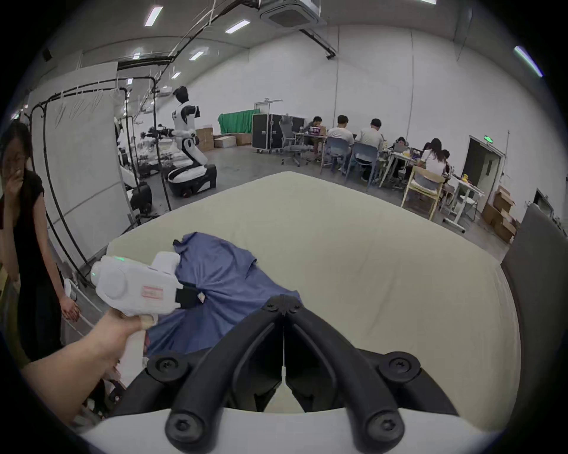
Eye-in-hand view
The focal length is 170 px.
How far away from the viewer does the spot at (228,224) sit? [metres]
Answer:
0.73
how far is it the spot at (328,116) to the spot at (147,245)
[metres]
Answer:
6.49
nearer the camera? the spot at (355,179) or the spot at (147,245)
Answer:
spot at (147,245)
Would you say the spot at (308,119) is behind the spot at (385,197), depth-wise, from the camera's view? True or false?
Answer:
True
